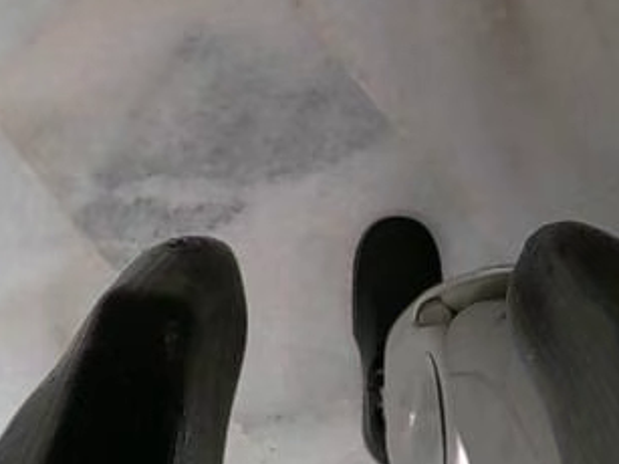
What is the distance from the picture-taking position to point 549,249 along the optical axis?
97mm

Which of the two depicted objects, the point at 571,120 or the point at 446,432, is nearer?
the point at 446,432

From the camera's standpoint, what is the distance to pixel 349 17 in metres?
0.675

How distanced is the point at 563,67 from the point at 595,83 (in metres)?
0.030

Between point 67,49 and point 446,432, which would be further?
point 67,49

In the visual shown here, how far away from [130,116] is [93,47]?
6.5 centimetres

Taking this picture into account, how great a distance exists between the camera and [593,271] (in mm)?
85

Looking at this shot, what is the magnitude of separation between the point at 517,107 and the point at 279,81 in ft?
0.648

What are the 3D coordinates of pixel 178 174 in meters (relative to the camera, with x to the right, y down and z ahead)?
(-0.108, -0.047, 0.677)

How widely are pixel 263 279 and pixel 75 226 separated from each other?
0.525 feet

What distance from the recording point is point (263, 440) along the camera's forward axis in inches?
26.79

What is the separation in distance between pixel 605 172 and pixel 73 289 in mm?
449

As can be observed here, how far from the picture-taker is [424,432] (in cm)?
30.9

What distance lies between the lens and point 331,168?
2.216 feet

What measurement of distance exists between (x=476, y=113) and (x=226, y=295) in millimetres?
609

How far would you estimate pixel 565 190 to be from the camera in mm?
675

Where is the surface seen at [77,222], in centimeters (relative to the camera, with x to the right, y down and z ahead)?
(-19.0, -0.8, 67.9)

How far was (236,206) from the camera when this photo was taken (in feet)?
2.220

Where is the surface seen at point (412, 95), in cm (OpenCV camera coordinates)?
(8.5, -11.2, 67.5)

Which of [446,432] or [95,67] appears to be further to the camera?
[95,67]

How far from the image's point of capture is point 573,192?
0.675 m
